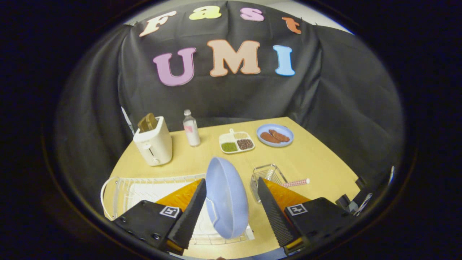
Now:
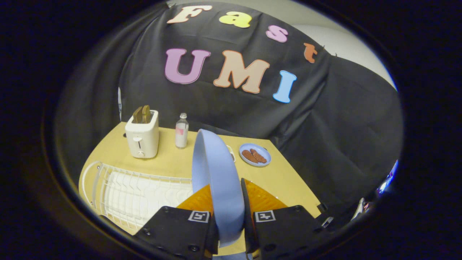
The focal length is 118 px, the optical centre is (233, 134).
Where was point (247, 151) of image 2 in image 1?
[265, 132]
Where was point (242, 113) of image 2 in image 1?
[251, 97]
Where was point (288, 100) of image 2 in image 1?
[292, 72]
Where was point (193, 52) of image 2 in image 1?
[179, 53]
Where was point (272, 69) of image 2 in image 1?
[264, 46]
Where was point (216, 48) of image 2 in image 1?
[199, 43]
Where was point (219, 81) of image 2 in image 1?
[216, 71]
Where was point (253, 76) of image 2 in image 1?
[248, 58]
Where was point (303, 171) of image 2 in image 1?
[332, 145]
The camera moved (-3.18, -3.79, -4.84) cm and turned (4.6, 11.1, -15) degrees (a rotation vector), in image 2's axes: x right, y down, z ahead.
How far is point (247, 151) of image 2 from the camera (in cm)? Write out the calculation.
In image 1: (265, 132)
Lens distortion: small
Corrected for the turn = (265, 132) rotated by (-4.6, -11.1, 15) degrees = (240, 147)
Parallax in x = 240 - 247 = -7 px, too small to triangulate
Depth: about 72.4 cm
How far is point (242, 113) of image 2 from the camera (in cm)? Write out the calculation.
In image 1: (251, 97)
Lens distortion: too large to triangulate
Depth: about 96.0 cm
